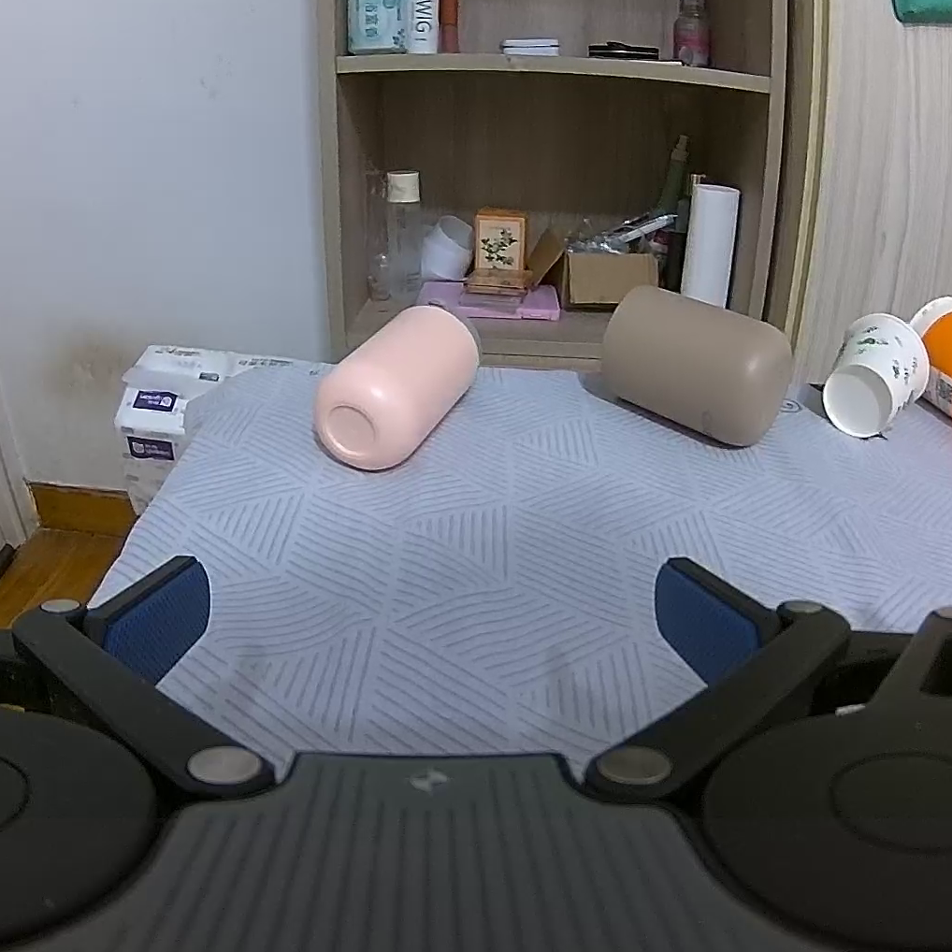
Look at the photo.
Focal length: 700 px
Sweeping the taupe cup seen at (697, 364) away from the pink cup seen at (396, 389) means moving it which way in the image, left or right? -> right
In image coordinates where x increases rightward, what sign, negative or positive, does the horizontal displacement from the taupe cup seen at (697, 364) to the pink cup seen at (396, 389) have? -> negative
